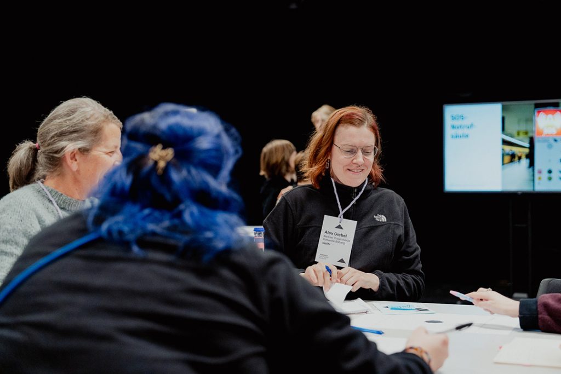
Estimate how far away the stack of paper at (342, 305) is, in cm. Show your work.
Opposite edges: (333, 283), (360, 313)
Actual span parallel to the image plane ≈ 14.7 cm
Span in pixels = √((360 − 333)² + (313 − 283)²) = 40 px
Focal length ≈ 550 px
Distance = focal length × actual span / span in pixels = 550 × 14.7 / 40 = 202.1 cm
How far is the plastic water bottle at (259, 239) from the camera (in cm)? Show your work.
Opposite edges: (259, 226), (259, 248)
Actual span parallel to the image plane ≈ 8.9 cm
Span in pixels = 248 − 226 = 22 px
Distance = focal length × actual span / span in pixels = 550 × 8.9 / 22 = 222.5 cm
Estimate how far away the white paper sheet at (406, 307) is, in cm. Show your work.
Opposite edges: (374, 307), (430, 309)
Actual span parallel to the image plane ≈ 20.3 cm
Span in pixels = √((430 − 374)² + (309 − 307)²) = 56 px
Distance = focal length × actual span / span in pixels = 550 × 20.3 / 56 = 199.4 cm
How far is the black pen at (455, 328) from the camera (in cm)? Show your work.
Opposite edges: (438, 334), (472, 322)
Actual span parallel to the image plane ≈ 11.3 cm
Span in pixels = √((472 − 438)² + (334 − 322)²) = 36 px
Distance = focal length × actual span / span in pixels = 550 × 11.3 / 36 = 172.6 cm
